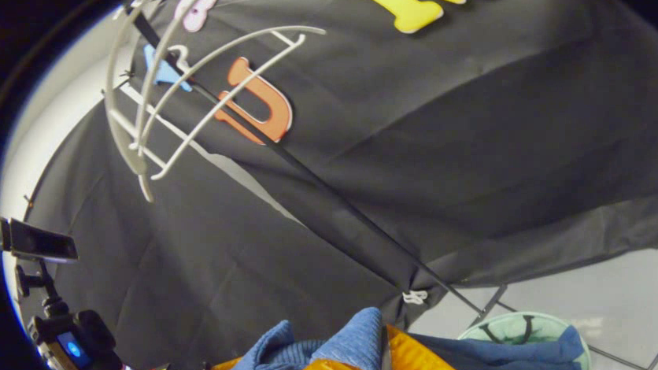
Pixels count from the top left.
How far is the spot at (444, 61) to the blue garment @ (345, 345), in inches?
21.7 inches
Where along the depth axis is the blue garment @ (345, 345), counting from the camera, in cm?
10.0 centimeters
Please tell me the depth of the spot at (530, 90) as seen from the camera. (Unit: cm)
37.0 centimeters
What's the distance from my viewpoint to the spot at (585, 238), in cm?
51.5 centimeters
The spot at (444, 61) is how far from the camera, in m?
0.425 meters
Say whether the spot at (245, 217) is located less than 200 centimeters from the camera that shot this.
yes
